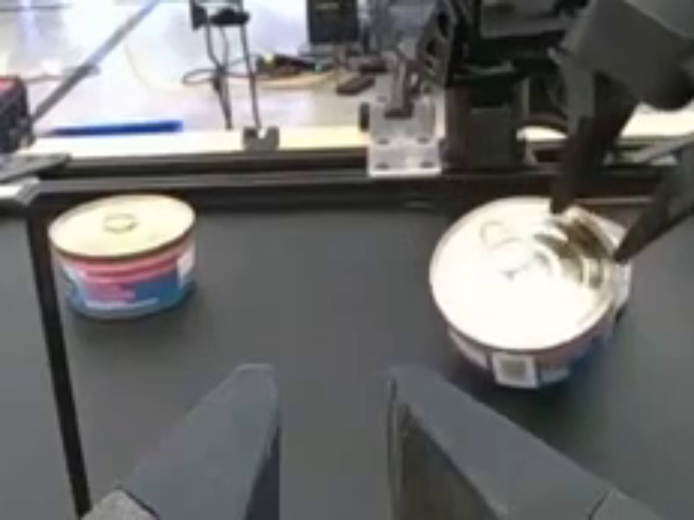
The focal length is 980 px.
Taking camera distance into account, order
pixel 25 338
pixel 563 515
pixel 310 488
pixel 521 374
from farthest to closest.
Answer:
pixel 25 338
pixel 521 374
pixel 310 488
pixel 563 515

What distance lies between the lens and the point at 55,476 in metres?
0.426

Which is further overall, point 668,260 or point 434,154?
point 434,154

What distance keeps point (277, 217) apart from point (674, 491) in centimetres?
34.5

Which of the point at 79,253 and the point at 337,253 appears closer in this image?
the point at 79,253

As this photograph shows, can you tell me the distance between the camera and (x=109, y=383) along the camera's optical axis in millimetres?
495

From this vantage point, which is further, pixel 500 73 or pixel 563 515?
pixel 500 73

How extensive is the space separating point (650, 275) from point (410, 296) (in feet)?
0.456

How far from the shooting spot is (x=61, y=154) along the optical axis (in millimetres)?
761

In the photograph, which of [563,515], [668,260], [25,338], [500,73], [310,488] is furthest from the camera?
[500,73]

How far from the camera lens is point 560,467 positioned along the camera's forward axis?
0.082 meters

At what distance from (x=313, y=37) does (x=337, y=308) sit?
3.674 m

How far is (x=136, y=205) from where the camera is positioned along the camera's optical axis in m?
0.605

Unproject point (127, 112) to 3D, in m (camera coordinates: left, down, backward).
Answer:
(0.763, -0.508, -3.297)

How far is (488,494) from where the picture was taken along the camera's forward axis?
7.6 cm

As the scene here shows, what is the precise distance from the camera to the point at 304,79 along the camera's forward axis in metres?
3.705

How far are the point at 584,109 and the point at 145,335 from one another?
0.262 meters

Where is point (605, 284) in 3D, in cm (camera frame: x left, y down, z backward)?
(-11.8, 1.1, -47.0)

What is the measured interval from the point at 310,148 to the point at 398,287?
22.1cm

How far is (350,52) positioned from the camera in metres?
4.025

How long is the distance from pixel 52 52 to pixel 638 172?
3.670 metres

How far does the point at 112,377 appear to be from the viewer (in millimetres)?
501

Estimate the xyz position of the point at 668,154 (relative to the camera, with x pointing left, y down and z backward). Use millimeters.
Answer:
(-217, -72, -693)
